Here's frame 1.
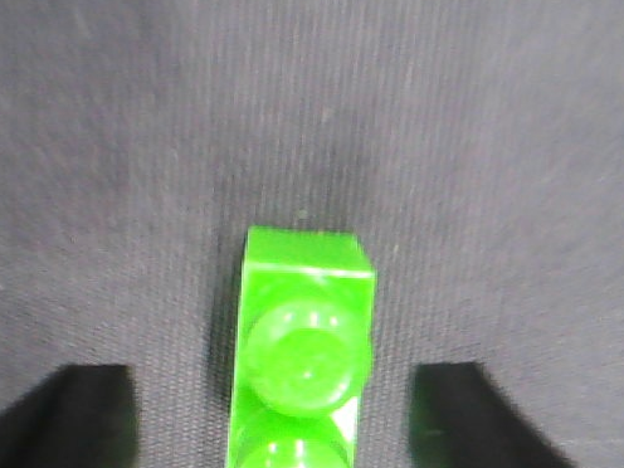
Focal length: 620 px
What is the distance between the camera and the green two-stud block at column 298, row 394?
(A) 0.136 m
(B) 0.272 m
(A) 0.136 m

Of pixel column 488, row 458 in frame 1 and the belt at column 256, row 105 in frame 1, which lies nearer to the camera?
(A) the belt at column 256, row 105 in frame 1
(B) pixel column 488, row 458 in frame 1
(B) pixel column 488, row 458 in frame 1

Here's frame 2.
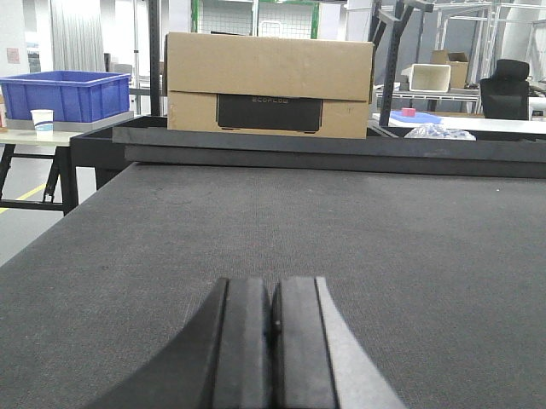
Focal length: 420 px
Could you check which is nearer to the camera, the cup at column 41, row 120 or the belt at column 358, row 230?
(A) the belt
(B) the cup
(A) the belt

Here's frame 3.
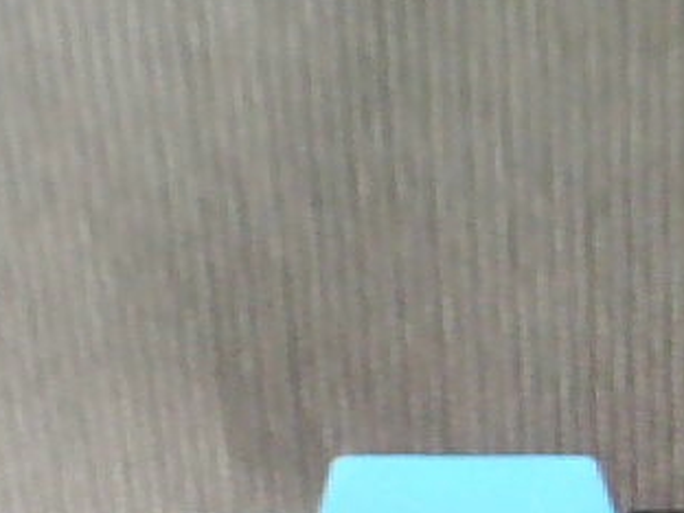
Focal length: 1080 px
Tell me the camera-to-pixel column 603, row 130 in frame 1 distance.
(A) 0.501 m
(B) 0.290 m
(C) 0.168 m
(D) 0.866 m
(C) 0.168 m

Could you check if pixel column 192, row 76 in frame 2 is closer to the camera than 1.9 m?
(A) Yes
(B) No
(A) Yes

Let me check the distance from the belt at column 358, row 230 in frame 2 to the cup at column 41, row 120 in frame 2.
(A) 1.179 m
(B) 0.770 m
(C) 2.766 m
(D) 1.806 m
(A) 1.179 m

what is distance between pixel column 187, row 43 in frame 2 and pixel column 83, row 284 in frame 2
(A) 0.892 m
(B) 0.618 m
(B) 0.618 m

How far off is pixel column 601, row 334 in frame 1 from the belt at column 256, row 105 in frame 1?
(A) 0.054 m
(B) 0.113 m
(B) 0.113 m

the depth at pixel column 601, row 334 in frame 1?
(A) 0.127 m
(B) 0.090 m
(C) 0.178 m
(C) 0.178 m

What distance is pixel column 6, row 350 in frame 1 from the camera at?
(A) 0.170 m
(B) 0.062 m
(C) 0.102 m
(A) 0.170 m

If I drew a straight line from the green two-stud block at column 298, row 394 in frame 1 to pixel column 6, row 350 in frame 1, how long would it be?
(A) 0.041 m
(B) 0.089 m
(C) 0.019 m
(B) 0.089 m

